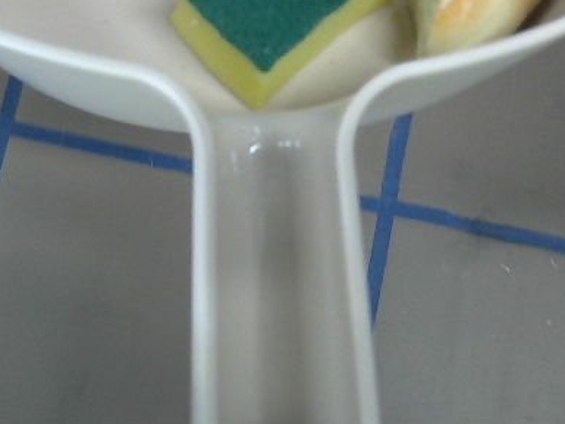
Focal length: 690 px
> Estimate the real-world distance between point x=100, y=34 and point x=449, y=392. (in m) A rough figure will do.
0.30 meters
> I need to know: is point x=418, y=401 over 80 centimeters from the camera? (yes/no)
no
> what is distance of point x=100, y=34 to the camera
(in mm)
198 millimeters
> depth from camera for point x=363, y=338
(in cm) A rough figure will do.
12 centimeters
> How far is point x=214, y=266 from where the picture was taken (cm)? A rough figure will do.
12 centimeters
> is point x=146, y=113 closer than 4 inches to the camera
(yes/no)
no
